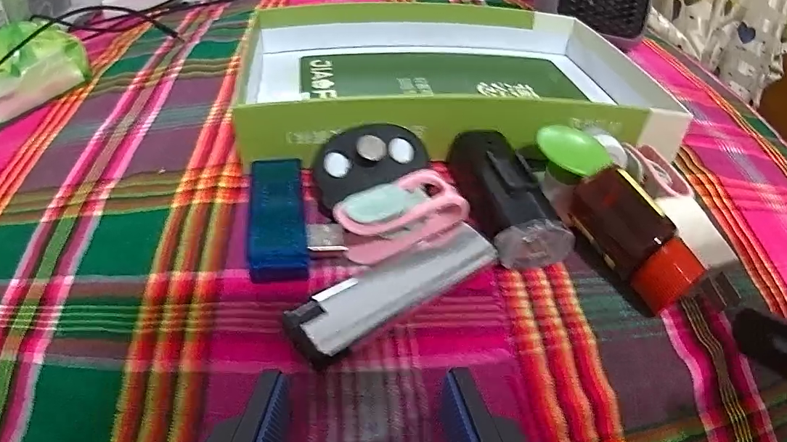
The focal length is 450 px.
**Which of these is closer to the viewer: the green box located at (459, 115) or the smooth silver bar located at (388, 297)?**
the smooth silver bar

**Do you know how wide the ridged blue stick located at (277, 226) is? A rough figure will do. Spell it out.**
two centimetres

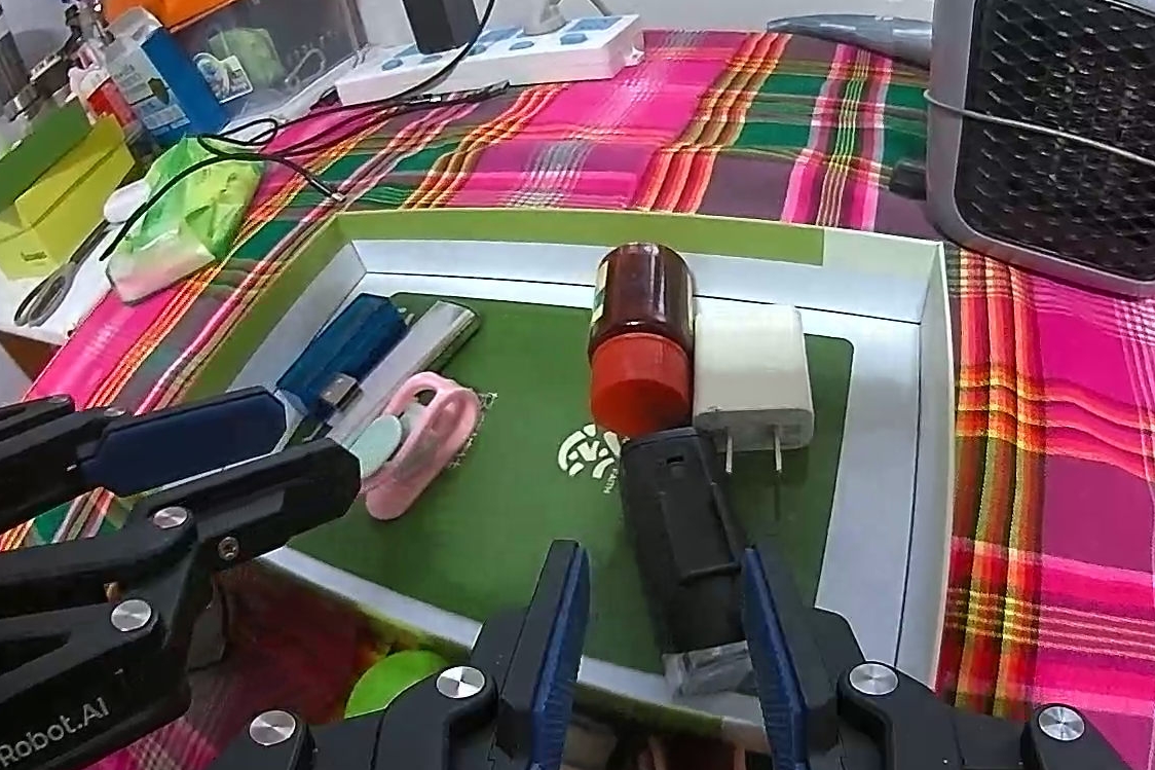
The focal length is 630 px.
**Do you know how wide the white plug adapter located at (755, 376) is? A rough figure will do. Spell it out.**
three centimetres

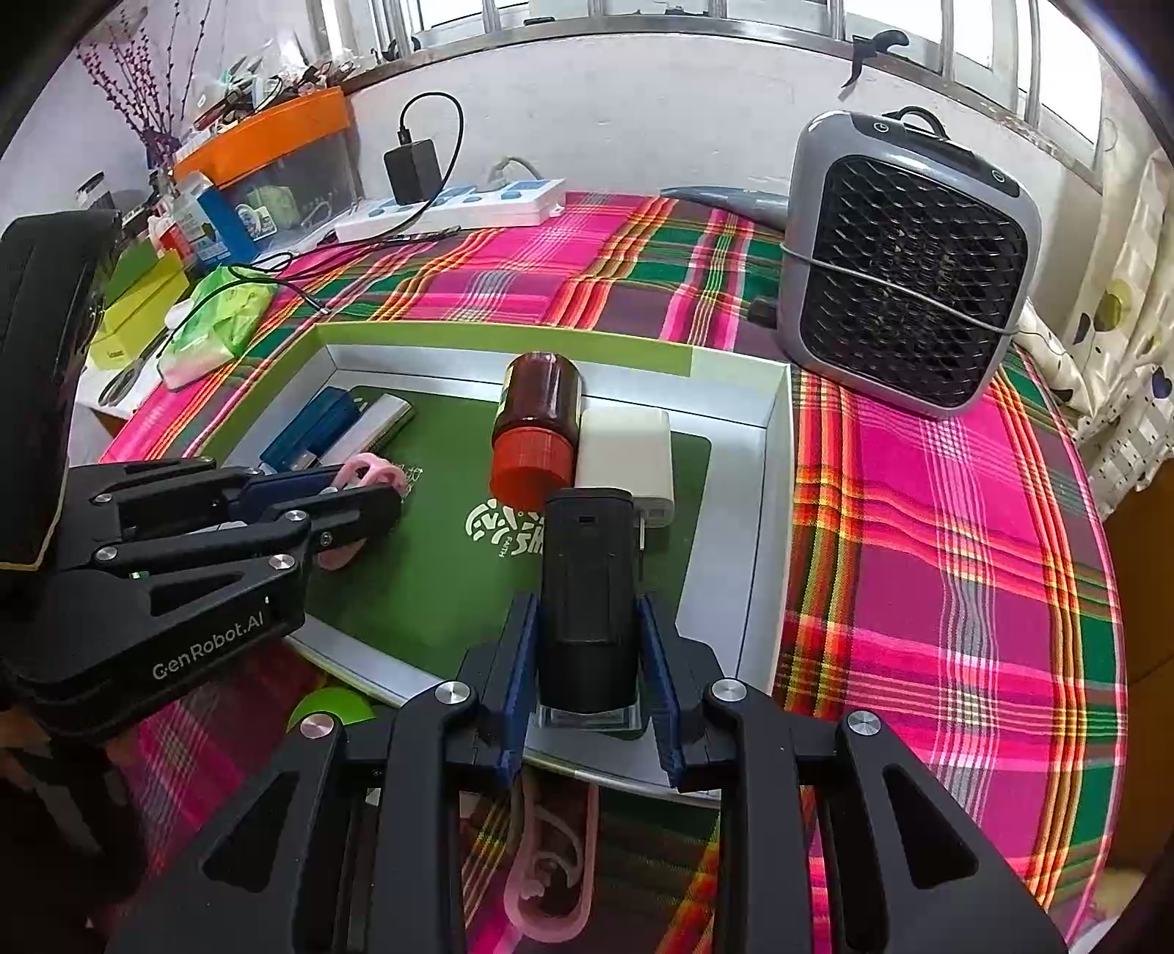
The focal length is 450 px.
**Do you know how wide the red cap located at (532, 470) is? A rough figure will do. Spell it out.**
three centimetres

